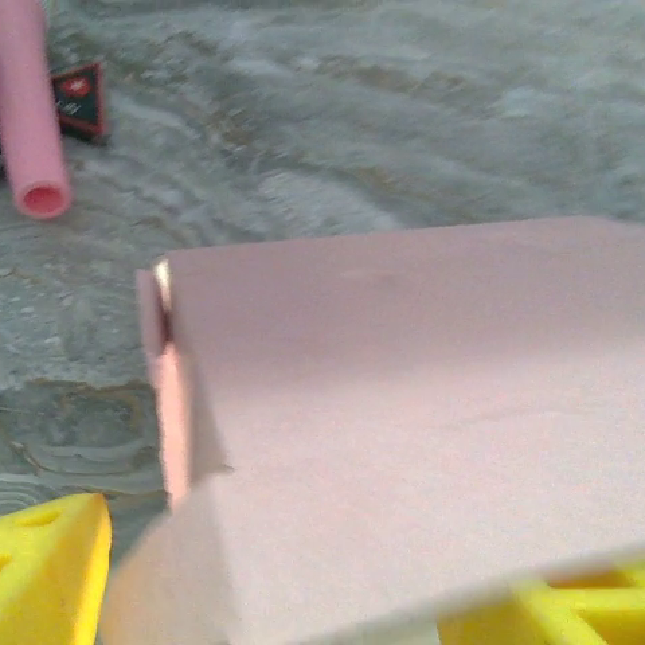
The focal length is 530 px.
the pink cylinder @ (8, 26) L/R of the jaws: left
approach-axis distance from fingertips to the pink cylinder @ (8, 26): 8.3 inches
